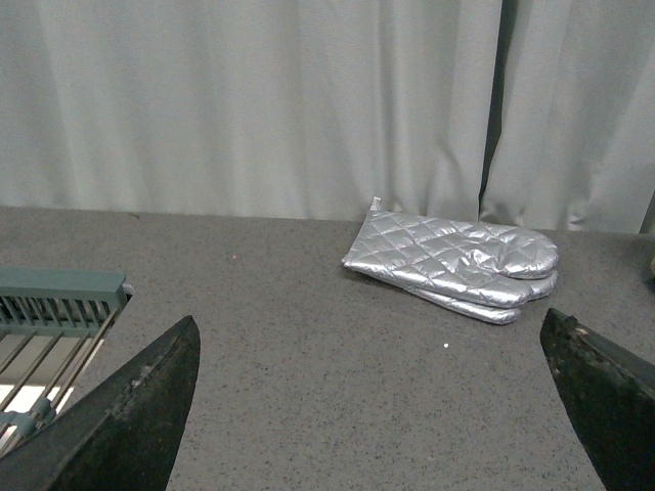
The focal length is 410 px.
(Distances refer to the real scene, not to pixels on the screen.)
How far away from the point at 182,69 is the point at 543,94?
1.559 feet

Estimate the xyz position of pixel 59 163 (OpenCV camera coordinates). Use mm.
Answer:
(-415, -137, 628)

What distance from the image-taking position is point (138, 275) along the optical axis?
0.530 m

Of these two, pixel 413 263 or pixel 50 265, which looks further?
pixel 50 265

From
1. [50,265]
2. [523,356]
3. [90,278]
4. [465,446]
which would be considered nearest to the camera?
[465,446]

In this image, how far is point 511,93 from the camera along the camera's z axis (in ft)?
1.717

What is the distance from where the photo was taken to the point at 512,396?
39.0 centimetres

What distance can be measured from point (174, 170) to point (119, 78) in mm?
142

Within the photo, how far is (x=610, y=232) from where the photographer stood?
2.130 ft

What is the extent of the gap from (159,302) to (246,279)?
0.107 metres

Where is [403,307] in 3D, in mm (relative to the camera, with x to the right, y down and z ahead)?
(92, 67, 490)

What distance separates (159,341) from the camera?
3.38 inches

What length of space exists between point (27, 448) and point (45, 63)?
2.149 feet

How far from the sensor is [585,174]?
0.603 metres

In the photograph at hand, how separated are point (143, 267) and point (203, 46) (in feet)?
0.983

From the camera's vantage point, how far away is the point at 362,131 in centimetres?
57.4

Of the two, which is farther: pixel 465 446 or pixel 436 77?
pixel 436 77

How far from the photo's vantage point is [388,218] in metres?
0.584

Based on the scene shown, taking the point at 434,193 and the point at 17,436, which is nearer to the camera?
the point at 17,436

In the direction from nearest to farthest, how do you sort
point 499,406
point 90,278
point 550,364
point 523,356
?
point 550,364 < point 499,406 < point 523,356 < point 90,278

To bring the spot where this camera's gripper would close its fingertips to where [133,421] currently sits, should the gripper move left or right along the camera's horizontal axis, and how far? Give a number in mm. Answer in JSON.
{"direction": "left", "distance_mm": 44}

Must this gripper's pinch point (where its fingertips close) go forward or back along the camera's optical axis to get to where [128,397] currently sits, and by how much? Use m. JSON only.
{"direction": "back", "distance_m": 0.032}

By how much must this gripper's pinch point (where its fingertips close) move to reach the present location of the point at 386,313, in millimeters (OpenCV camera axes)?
(59, 54, 379)

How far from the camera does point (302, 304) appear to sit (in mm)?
490

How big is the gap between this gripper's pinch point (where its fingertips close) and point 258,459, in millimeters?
285

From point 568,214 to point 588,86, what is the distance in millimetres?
196

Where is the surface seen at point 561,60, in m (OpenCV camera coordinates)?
(0.303, -0.247, 0.524)
